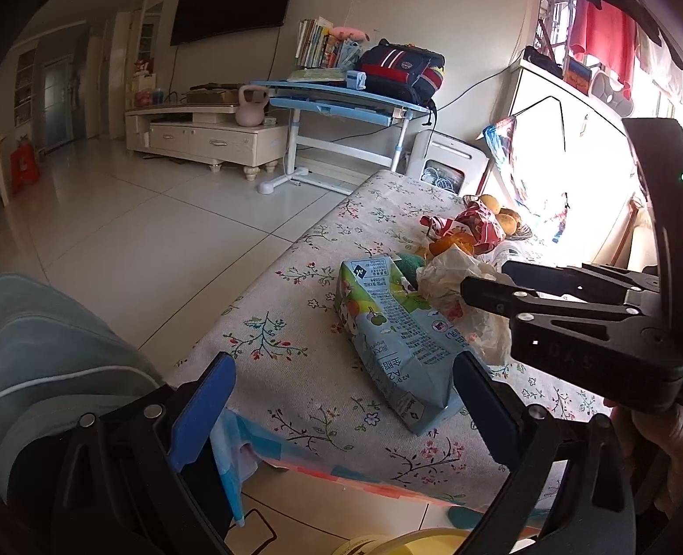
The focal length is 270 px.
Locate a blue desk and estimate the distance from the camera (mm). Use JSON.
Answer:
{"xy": [344, 103], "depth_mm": 955}

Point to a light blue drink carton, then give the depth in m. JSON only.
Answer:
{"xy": [397, 340], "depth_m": 0.154}

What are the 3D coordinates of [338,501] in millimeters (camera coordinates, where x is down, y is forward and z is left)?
(431, 391, 6)

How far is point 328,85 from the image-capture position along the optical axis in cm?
90.6

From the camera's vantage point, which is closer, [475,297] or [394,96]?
[475,297]

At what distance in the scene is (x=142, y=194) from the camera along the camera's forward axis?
1.154 metres

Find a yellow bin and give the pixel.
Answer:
[410,549]

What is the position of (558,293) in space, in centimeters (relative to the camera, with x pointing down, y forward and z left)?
(1.1, 13.5, -14.2)

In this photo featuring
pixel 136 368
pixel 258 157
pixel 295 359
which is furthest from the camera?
pixel 258 157

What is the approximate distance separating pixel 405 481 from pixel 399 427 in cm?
4.8

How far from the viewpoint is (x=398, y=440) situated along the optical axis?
139 mm

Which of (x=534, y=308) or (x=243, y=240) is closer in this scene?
(x=534, y=308)

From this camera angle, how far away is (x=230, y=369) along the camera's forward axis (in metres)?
0.103

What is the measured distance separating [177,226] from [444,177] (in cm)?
122.1

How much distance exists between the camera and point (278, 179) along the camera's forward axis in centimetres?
139.1

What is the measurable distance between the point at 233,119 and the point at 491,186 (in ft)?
4.596

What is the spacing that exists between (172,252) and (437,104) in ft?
4.613

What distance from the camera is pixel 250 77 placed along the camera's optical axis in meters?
1.350

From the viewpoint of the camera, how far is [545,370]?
0.075 m

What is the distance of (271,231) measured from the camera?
1058 millimetres
